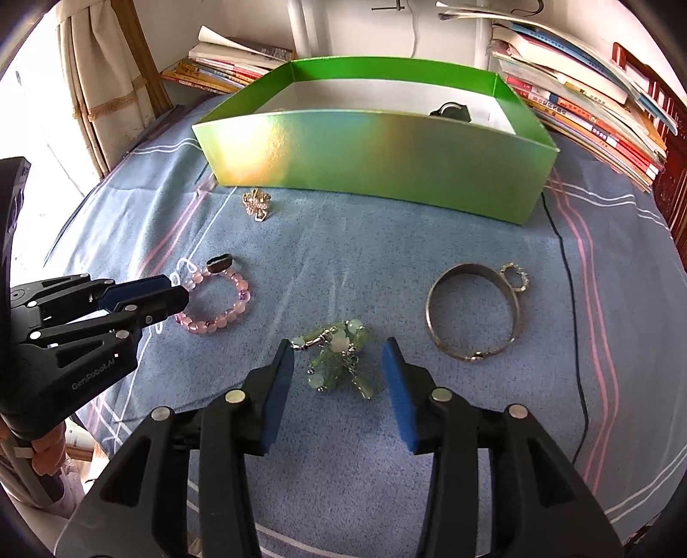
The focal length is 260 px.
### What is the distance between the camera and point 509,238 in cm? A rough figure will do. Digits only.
16

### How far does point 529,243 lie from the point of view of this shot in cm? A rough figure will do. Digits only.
16

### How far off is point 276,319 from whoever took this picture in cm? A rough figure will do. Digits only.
15

